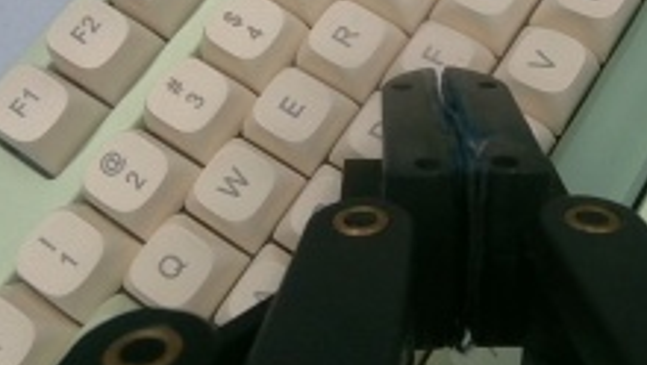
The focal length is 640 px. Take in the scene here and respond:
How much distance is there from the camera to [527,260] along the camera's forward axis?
3.18 inches

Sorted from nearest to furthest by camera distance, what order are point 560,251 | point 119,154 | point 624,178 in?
point 560,251
point 624,178
point 119,154

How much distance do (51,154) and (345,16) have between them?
2.60 inches

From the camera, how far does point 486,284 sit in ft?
0.276

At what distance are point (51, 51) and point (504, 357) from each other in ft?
0.354

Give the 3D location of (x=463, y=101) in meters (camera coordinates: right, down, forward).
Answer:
(0.022, -0.013, 0.097)

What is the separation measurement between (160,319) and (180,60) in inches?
3.28

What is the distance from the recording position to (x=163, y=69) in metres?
0.141

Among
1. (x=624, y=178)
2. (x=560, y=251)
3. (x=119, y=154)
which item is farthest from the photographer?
(x=119, y=154)

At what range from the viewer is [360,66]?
12.9cm

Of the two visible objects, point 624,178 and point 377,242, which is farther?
point 624,178

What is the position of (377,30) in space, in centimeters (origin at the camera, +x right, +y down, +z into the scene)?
(1.1, -3.1, 13.0)

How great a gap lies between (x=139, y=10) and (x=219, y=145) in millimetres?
36

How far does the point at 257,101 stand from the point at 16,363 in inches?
2.50

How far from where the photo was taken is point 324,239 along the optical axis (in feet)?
0.248

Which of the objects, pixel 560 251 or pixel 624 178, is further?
pixel 624 178

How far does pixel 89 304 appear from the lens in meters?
0.125

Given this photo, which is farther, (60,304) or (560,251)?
(60,304)

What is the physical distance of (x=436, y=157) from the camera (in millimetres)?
85

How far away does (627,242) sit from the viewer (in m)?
0.070

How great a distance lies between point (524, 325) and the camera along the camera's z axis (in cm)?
8.5

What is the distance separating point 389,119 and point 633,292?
45 millimetres

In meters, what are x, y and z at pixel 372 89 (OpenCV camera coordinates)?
(0.010, -0.019, 0.131)
